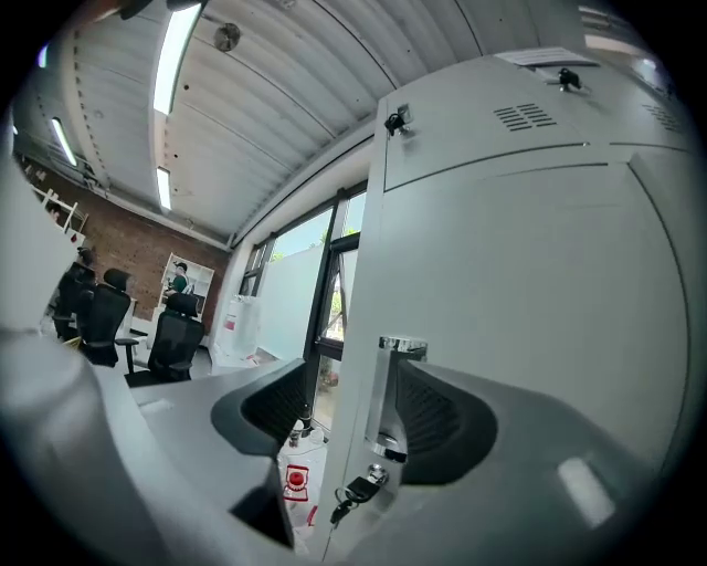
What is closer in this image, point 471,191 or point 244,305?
point 471,191

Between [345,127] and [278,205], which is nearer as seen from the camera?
[345,127]

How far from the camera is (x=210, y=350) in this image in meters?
2.995

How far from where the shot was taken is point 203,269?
134.99 inches

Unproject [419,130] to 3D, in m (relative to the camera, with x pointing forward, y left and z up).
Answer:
(0.203, -0.109, 0.236)

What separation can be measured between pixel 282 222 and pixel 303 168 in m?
1.069

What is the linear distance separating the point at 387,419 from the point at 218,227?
186.14 inches

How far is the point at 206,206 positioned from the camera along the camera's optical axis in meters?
2.502

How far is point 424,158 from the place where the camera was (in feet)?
0.590

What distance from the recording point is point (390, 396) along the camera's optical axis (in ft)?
0.398

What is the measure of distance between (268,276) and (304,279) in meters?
1.050

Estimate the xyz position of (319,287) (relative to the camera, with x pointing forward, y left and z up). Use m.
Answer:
(1.329, 0.250, -0.073)

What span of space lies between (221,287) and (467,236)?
4.944 m

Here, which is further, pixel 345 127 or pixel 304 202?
pixel 304 202

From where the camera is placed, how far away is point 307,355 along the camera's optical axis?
1159 millimetres

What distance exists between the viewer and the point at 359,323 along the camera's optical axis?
0.170 m

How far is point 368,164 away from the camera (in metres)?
1.325
